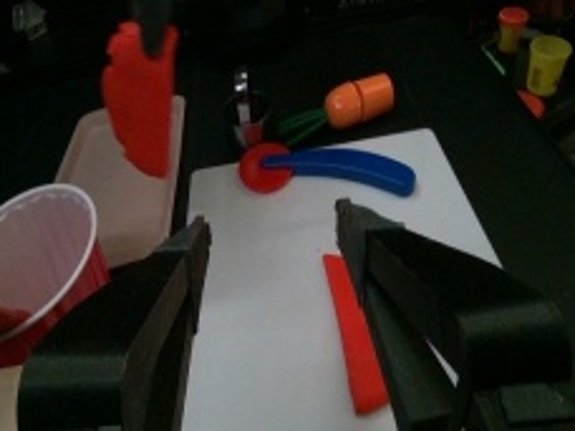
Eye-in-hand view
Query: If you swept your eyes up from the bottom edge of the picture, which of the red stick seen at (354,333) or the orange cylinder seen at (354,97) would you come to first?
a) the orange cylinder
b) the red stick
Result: b)
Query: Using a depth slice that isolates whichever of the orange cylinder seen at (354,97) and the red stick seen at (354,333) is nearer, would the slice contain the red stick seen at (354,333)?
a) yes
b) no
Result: a)
